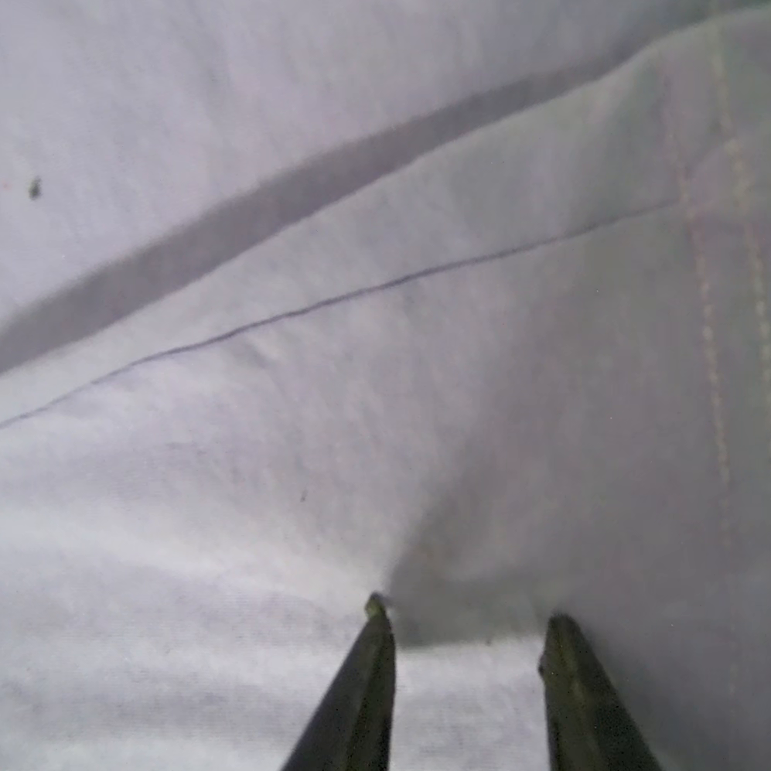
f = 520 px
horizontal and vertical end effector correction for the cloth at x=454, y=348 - Left: 0 centimetres; up: 5 centimetres
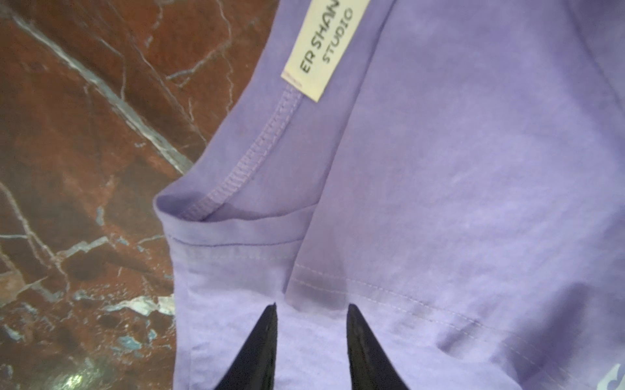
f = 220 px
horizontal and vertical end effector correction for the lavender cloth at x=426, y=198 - Right: 5 centimetres; up: 4 centimetres
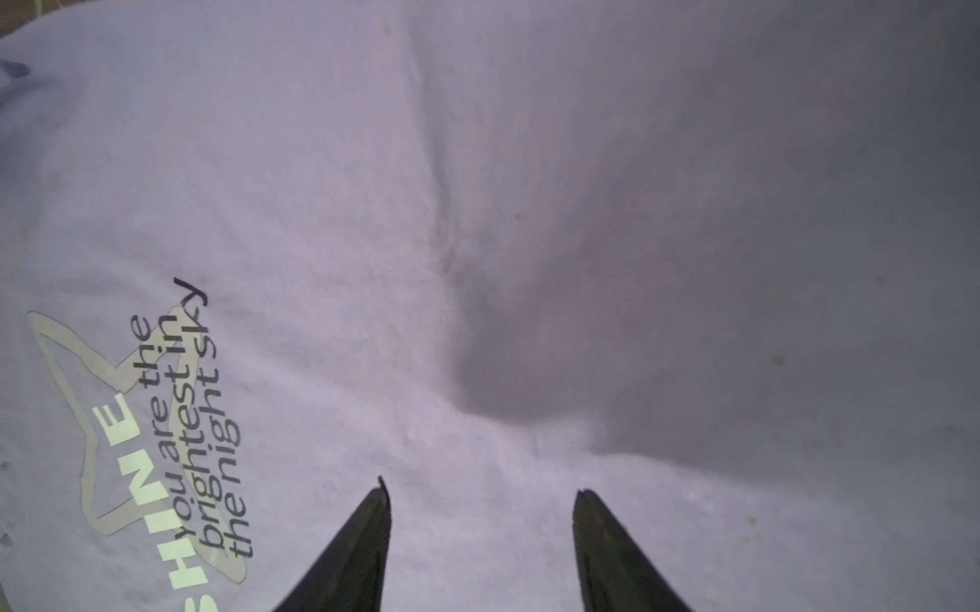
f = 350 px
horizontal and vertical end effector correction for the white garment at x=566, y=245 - Right: 3 centimetres; up: 6 centimetres
